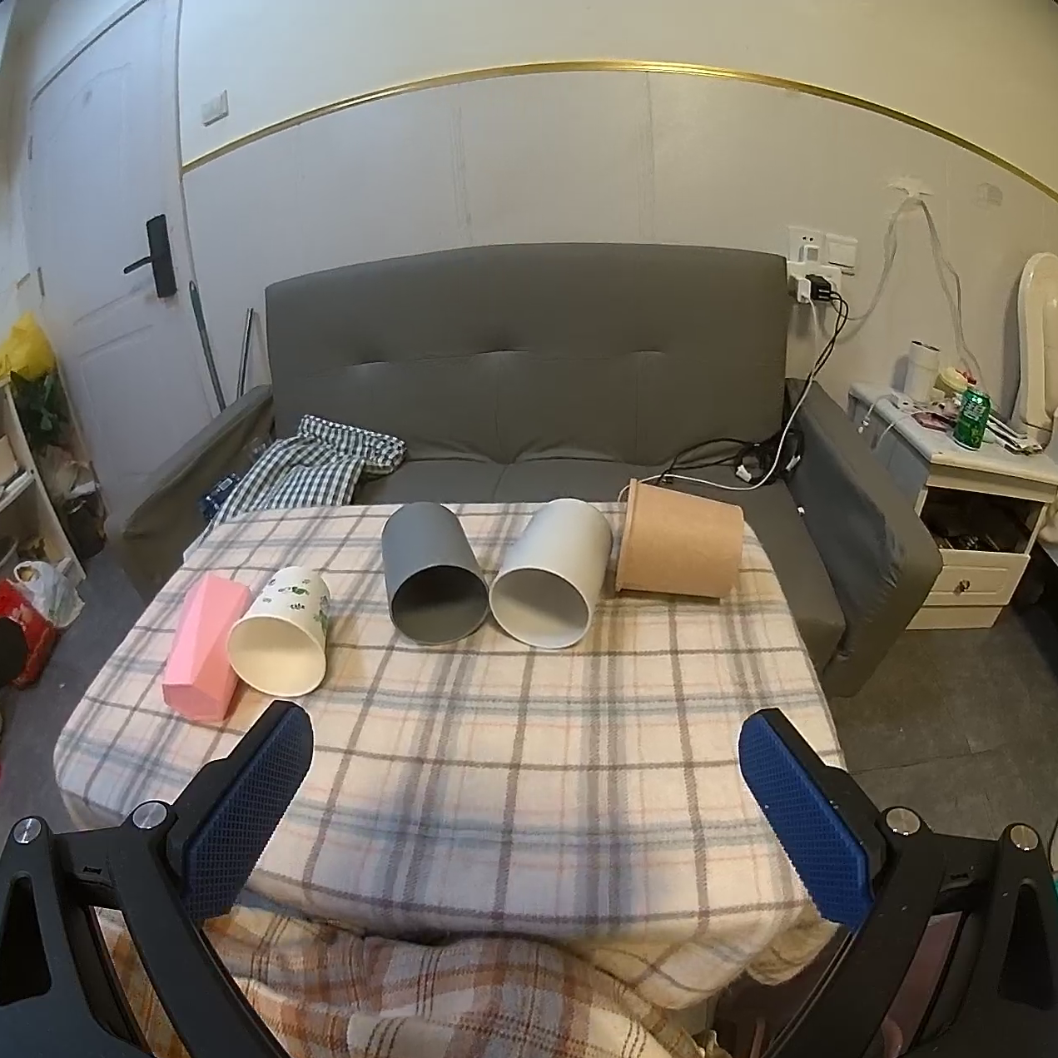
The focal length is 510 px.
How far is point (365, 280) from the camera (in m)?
0.94
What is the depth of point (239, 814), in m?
0.07
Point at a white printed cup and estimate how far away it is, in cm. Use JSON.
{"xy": [276, 644], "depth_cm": 32.8}
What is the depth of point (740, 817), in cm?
23.9
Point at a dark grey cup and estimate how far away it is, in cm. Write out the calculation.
Position in the image: (456, 603)
Endpoints: (424, 503), (444, 642)
Span in the image = √((444 - 424)² + (642 - 503)²) = 140 px
Real span ≈ 10.8 cm
Distance from the camera = focal length × real span / span in the image = 510 × 10.8 / 140 = 39.3 cm
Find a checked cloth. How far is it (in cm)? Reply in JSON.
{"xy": [489, 783], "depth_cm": 27.3}
